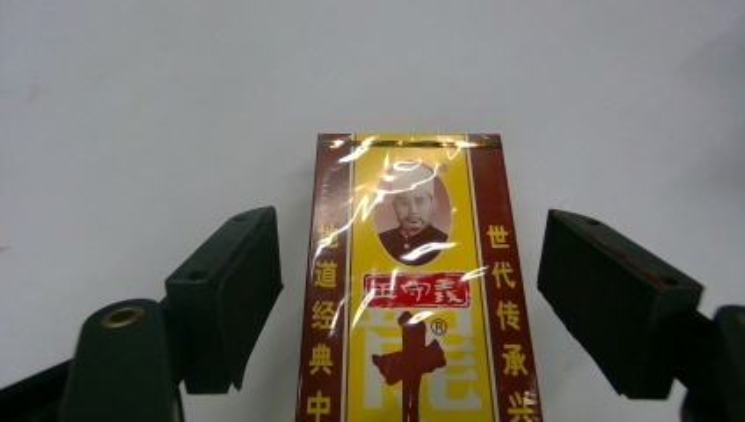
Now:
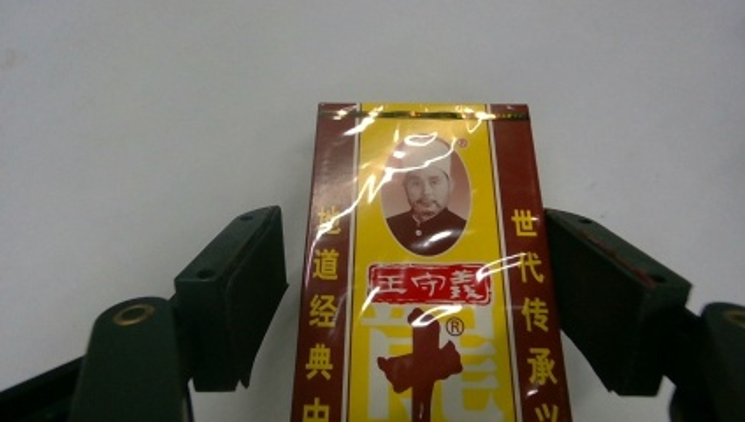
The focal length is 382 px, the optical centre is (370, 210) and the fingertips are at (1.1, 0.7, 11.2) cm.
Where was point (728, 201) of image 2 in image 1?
[680, 216]
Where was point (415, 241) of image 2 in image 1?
[403, 253]
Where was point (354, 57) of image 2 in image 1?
[348, 92]
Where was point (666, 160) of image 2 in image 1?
[626, 181]
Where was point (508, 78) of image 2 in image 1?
[486, 110]
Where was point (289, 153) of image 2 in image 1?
[288, 178]
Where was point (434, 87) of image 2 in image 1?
[422, 118]
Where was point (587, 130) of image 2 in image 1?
[555, 155]
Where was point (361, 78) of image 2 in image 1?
[355, 111]
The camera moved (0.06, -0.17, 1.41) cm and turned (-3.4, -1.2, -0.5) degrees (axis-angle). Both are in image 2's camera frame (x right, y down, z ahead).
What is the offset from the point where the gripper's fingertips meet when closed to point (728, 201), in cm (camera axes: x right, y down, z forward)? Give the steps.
In image 1: (680, 216)
Lens distortion: small
Without the rotation = (680, 216) rotated by (3.4, 1.2, 0.5) degrees = (694, 196)
Parallax in x = 694 - 728 = -34 px
Pixels from centre = 694 - 370 = 324 px
Depth = (focal length · move right - pixels from centre · move ahead) / parallax = (382 · 0.06 - 324 · 1.41) / (-34) = (22.92 - 456.84) / (-34) = -433.92 / (-34) = 12.8 cm
Right of the camera = (x - centre x) · depth / focal length = (728 - 370) · 12.8 / 382 = 12.0 cm
Down from the camera = (y - centre y) · depth / focal length = (201 - 210) · 12.8 / 382 = -0.3 cm
From the fingertips = (right, down, depth) - fingertips = (12.0, -0.3, 12.8) - (1.1, 0.7, 11.2) = (10.9, -1.0, 1.6) cm
Between the fingers? no
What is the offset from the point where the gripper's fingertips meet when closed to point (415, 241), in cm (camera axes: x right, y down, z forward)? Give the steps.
In image 1: (403, 253)
Lens distortion: small
Without the rotation = (403, 253) rotated by (3.4, 1.2, 0.5) degrees = (411, 231)
Parallax in y = 231 - 241 = -10 px
Pixels from centre = 231 - 210 = 21 px
Depth = (focal length · move down - pixels from centre · move ahead) / parallax = (382 · (-0.17) - 21 · 1.41) / (-10) = (-64.94 - 29.61) / (-10) = -94.55 / (-10) = 9.5 cm
Right of the camera = (x - centre x) · depth / focal length = (415 - 370) · 9.5 / 382 = 1.1 cm
Down from the camera = (y - centre y) · depth / focal length = (241 - 210) · 9.5 / 382 = 0.8 cm
From the fingertips = (right, down, depth) - fingertips = (1.1, 0.8, 9.5) - (1.1, 0.7, 11.2) = (0.0, 0.1, -1.7) cm
Between the fingers? yes
